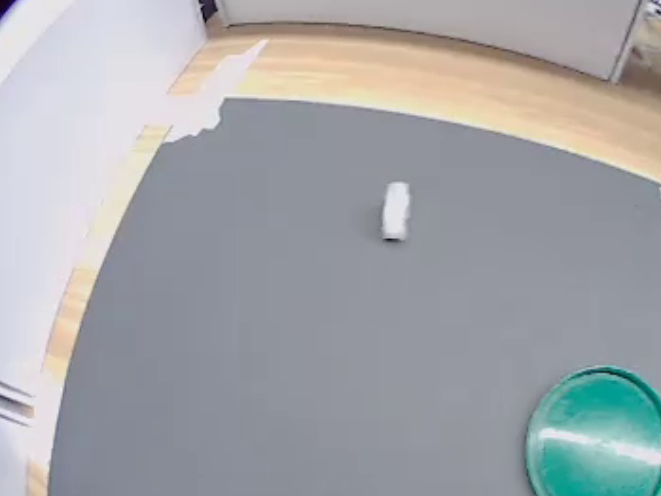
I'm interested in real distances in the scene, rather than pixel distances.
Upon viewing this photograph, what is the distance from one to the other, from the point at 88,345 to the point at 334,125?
0.718ft

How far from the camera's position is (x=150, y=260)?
0.324 m

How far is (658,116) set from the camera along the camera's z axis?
329 mm

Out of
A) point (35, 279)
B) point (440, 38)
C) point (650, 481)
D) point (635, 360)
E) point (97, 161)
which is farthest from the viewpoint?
point (440, 38)

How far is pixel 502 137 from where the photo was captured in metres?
0.328

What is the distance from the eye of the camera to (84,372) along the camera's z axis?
0.976ft

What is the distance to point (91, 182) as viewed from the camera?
0.337m

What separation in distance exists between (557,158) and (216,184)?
0.724 feet

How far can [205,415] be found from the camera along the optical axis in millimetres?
272

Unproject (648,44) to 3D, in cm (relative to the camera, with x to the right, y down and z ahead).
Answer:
(28.0, -21.9, 37.2)

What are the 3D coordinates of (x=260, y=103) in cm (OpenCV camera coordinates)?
(-5.6, -11.1, 37.1)

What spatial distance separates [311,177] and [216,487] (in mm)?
191

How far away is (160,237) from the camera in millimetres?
330

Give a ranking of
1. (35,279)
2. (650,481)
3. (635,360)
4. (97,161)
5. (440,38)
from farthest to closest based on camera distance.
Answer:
(440,38) > (97,161) > (35,279) > (635,360) > (650,481)

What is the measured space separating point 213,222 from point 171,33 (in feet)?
0.631

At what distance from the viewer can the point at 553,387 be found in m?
0.245

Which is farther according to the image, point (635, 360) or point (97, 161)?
point (97, 161)

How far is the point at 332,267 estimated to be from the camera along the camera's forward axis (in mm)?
299

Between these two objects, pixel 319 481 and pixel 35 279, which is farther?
pixel 35 279

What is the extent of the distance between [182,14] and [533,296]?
35.6 centimetres

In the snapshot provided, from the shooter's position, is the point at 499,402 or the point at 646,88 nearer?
the point at 499,402

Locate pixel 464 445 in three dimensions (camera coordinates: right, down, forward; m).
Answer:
(0.065, 0.096, 0.245)

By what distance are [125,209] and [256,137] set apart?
10.7 centimetres
